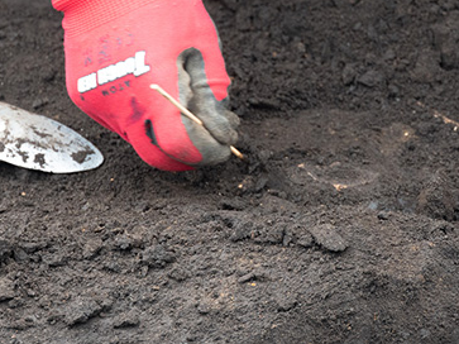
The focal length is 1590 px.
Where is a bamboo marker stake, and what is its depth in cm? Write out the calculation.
Position in the image: (190, 114)
Endpoints: (151, 84), (243, 158)
Size in pixels = sqrt((243 - 151)^2 + (158 - 84)^2) = 118 px
Real size ≈ 8.0 cm
Distance = focal length * real size / size in pixels = 1590 * 8.0 / 118 = 107.8 cm
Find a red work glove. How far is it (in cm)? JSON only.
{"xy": [146, 52], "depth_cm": 108.9}
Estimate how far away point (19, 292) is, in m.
1.035
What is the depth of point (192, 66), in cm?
111.5
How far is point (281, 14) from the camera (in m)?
1.301
